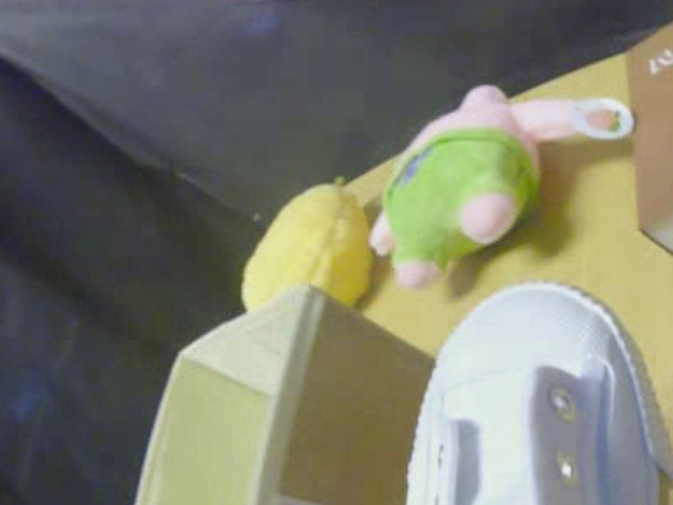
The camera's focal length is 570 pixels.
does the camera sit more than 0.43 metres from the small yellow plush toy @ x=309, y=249 yes
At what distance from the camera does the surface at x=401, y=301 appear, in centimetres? 53.2
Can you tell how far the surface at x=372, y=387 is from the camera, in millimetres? 298
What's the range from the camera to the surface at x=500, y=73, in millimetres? 721
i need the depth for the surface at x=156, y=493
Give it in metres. 0.377
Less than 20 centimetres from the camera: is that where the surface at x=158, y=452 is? no
